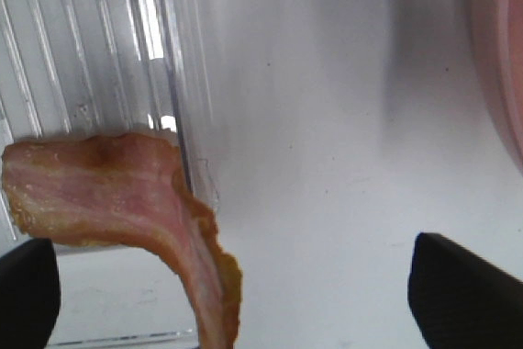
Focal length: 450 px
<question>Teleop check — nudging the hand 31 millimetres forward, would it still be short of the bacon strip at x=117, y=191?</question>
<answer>Yep</answer>
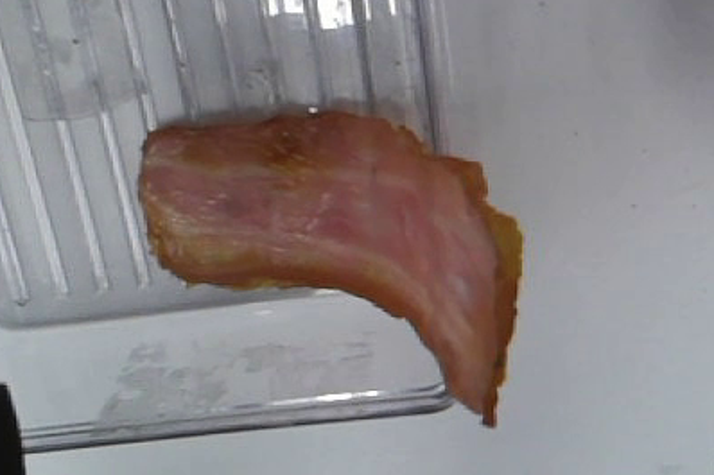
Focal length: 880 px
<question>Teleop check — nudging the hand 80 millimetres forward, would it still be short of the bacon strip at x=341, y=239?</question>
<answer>Yep</answer>
